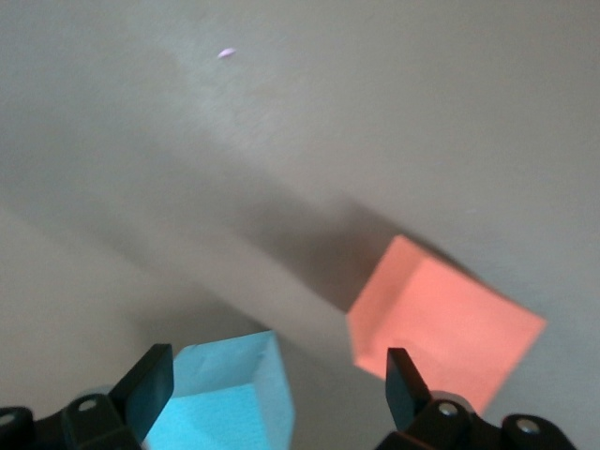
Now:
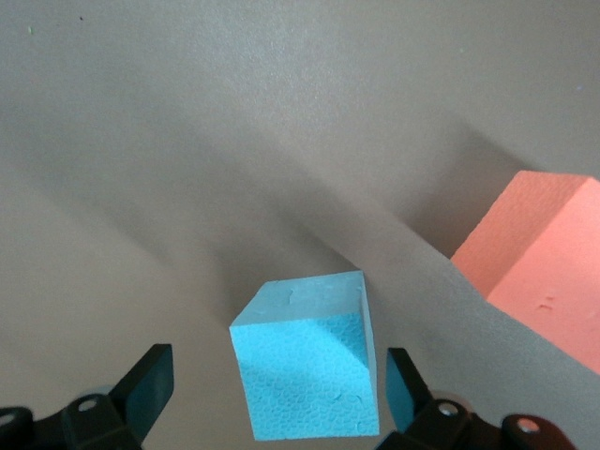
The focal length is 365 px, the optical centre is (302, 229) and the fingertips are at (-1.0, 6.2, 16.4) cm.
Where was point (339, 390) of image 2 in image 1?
out of view
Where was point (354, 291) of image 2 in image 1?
[256, 358]
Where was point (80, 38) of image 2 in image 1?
out of view
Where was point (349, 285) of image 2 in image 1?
[253, 350]
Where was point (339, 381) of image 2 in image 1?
[240, 446]
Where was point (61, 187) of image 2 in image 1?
out of view
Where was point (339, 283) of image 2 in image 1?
[246, 347]
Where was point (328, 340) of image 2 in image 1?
[229, 411]
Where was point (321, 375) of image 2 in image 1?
[224, 443]
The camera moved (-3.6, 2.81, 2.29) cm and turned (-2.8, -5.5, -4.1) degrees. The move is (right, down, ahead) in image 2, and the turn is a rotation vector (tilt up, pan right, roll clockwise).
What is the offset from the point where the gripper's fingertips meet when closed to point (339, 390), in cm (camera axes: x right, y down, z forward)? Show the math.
Match in image 1: out of view, so can't triangulate
Estimated depth ≈ 15.8 cm
Right of the camera = (x − centre x) × depth ÷ focal length = (339 − 302) × 15.8 ÷ 365 = 1.6 cm
Down from the camera = (y − centre y) × depth ÷ focal length = (390 − 229) × 15.8 ÷ 365 = 7.0 cm
Offset = (right, down, depth) − fingertips = (1.6, 7.0, 15.8) − (-1.0, 6.2, 16.4) = (2.6, 0.8, -0.6) cm
Between the fingers? maybe
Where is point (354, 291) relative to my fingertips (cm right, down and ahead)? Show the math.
Match in image 1: (256, 358)
Lens distortion: small
Corrected for the turn = (256, 358) rotated by (2.8, 5.5, 4.1) degrees = (283, 335)
Shift in x = 283 − 354 = -71 px
Pixels from centre = 283 − 302 = -19 px
Depth = (focal length × move right − pixels from centre × move ahead) ÷ shift = (365 × (-3.6) − (-19) × 2.29) ÷ (-71) = (-1314 − (-43.51)) ÷ (-71) = -1270.49 ÷ (-71) = 17.9 cm
Right of the camera = (x − centre x) × depth ÷ focal length = (354 − 302) × 17.9 ÷ 365 = 2.6 cm
Down from the camera = (y − centre y) × depth ÷ focal length = (291 − 229) × 17.9 ÷ 365 = 3.0 cm
Offset = (right, down, depth) − fingertips = (2.6, 3.0, 17.9) − (-1.0, 6.2, 16.4) = (3.6, -3.2, 1.5) cm
Between the fingers? no
